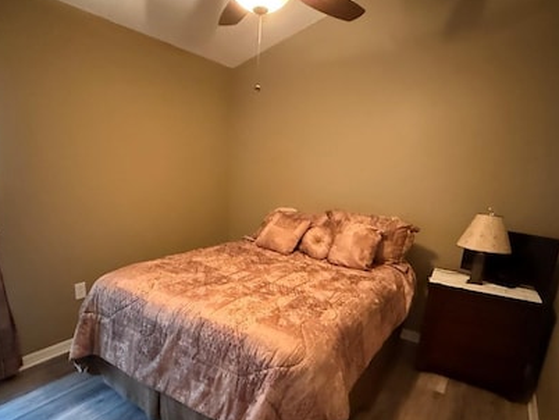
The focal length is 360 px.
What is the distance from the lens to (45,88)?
232cm

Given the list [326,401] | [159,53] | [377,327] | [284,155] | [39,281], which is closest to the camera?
[326,401]

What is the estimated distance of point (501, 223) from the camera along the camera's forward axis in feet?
7.68

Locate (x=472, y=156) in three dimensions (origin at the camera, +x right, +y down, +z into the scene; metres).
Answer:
(1.40, -0.36, 2.75)

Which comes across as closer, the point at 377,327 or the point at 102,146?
the point at 377,327

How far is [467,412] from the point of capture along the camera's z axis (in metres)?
2.05

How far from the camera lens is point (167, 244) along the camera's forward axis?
327 cm

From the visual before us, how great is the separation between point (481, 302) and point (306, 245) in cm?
124

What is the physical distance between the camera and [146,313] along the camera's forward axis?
1725mm

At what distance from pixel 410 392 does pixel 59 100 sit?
2.93 m

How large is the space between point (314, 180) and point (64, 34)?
83.1 inches

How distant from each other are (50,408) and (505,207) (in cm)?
319

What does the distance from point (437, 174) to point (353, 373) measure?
1.82m

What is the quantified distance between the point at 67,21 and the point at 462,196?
2935mm

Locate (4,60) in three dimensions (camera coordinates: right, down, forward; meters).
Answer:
(-1.55, -0.82, 2.14)

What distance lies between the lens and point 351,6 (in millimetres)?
2035

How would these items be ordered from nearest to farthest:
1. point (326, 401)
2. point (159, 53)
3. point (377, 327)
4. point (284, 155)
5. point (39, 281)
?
point (326, 401) < point (377, 327) < point (39, 281) < point (159, 53) < point (284, 155)

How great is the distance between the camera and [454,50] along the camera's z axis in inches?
111

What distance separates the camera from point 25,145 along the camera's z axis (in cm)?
223

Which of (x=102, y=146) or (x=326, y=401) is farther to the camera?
(x=102, y=146)

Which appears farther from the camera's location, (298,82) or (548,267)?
(298,82)

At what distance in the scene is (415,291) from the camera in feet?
9.21

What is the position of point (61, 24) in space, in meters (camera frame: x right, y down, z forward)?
(-1.36, -1.13, 2.40)
